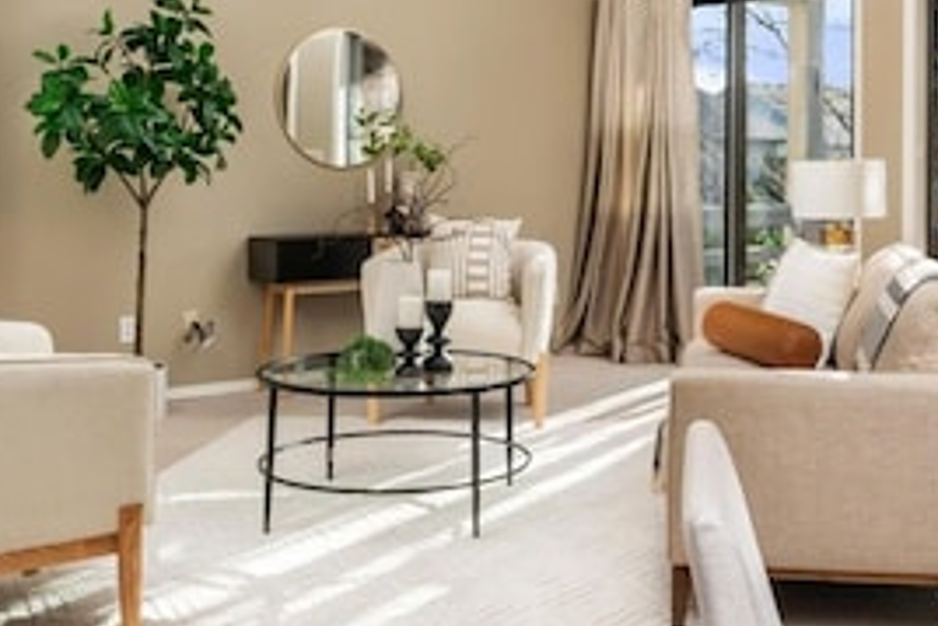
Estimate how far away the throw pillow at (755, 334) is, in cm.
331.1
